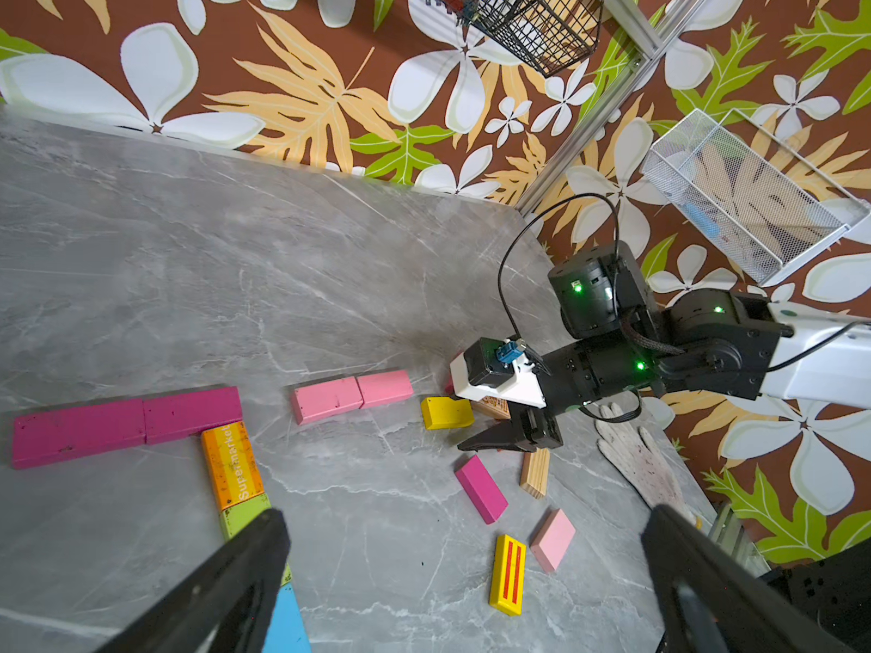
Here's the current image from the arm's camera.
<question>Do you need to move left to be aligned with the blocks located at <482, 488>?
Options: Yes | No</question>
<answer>No</answer>
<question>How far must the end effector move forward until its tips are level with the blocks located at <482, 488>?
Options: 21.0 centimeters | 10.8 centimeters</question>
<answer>21.0 centimeters</answer>
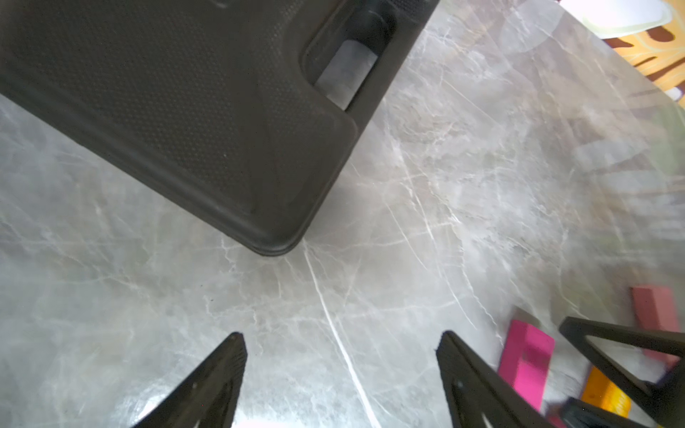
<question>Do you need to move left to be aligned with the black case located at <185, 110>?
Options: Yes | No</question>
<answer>Yes</answer>
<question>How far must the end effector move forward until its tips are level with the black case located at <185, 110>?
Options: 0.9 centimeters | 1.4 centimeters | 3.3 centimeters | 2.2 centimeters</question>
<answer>3.3 centimeters</answer>
